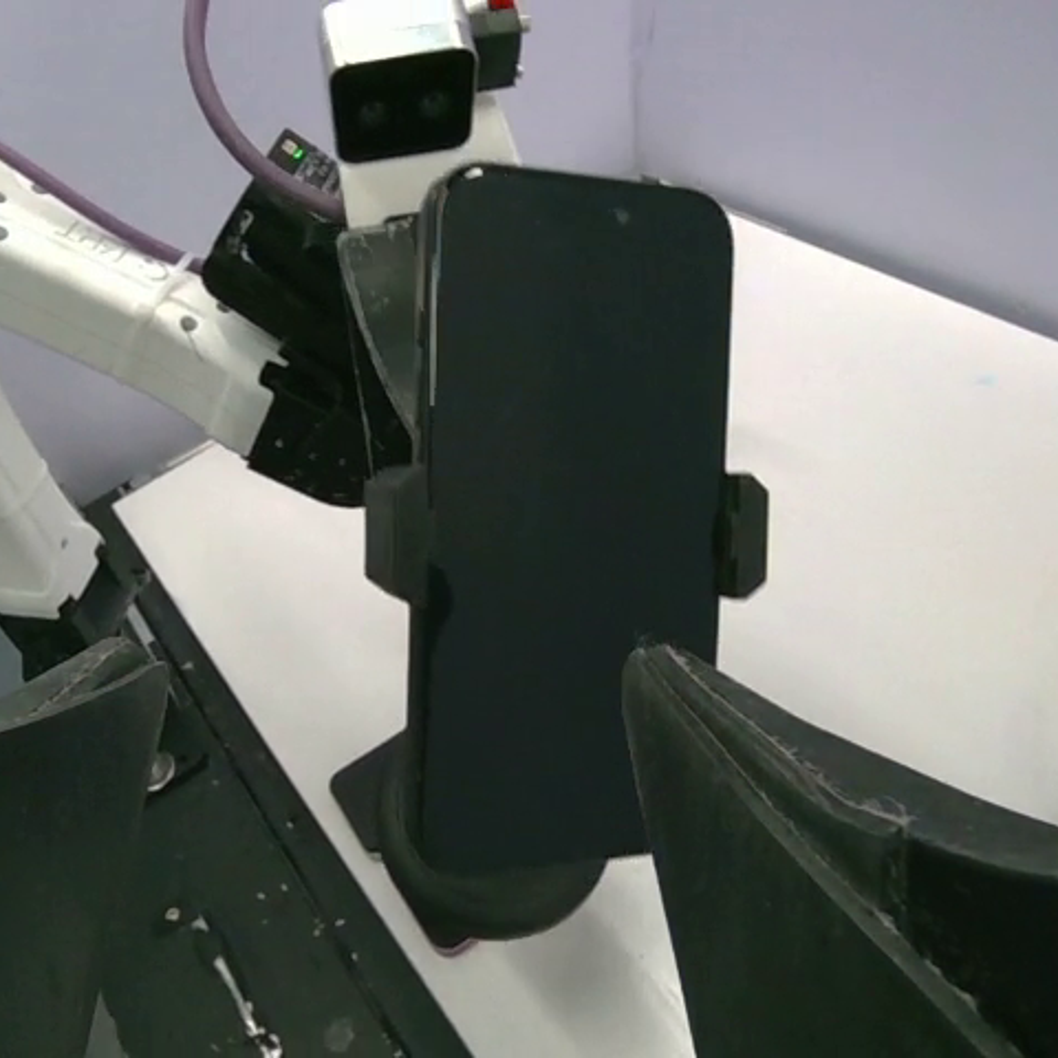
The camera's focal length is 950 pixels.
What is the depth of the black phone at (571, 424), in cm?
19.9
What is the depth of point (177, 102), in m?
0.80
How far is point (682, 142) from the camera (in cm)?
104.0
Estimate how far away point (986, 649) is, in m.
0.60
